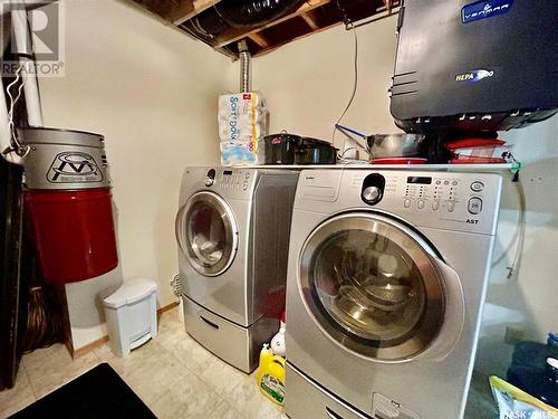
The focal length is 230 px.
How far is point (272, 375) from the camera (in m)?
1.152
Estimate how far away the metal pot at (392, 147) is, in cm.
106.8
